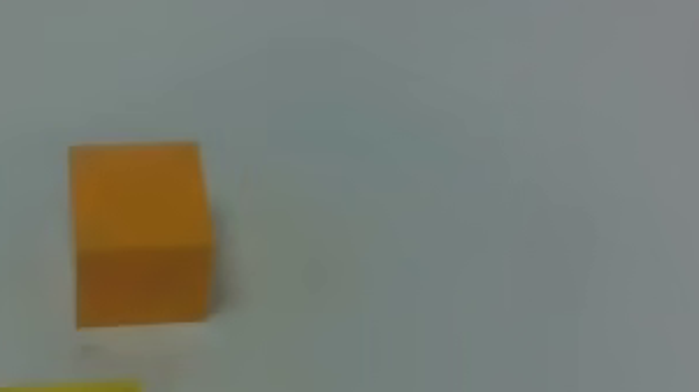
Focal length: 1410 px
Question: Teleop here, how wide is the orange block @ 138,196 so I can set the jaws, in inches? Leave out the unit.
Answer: 1.6

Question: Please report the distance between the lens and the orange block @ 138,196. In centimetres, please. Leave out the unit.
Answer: 41.9

